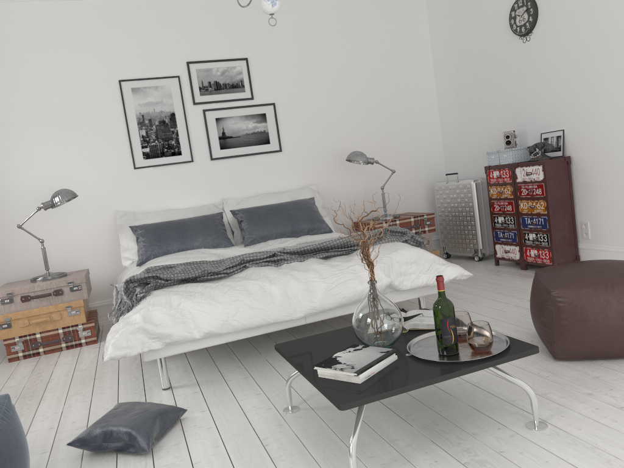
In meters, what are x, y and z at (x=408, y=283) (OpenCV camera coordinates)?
(0.59, 0.30, 3.29)

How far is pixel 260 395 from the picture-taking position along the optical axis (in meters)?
2.74

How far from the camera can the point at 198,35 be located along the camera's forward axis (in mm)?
5122

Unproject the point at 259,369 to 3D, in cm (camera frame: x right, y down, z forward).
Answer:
(-31, 79, 314)

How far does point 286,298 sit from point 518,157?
2.70m

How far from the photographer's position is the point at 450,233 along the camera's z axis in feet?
18.5

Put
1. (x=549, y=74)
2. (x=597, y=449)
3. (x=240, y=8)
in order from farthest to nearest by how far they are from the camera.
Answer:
(x=240, y=8), (x=549, y=74), (x=597, y=449)

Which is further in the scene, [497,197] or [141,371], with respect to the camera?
[497,197]

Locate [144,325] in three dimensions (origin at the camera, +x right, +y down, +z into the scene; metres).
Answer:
(-0.88, 0.48, 2.82)

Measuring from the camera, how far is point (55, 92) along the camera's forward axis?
4.74 metres

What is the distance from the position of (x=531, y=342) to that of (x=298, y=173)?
10.3ft

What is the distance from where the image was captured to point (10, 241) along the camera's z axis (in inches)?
184

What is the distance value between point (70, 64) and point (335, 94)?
252 centimetres

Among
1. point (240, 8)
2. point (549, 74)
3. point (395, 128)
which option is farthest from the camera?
point (395, 128)

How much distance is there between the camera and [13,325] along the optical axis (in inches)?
161

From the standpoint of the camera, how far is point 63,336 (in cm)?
421

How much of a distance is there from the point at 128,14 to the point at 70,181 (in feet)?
5.25

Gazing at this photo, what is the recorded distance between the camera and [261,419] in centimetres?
246

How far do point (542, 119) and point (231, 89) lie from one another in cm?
285

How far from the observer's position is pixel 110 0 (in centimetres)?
485

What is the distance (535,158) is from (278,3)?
8.48 feet

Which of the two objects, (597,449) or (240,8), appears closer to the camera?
(597,449)

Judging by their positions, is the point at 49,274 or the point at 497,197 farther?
the point at 497,197
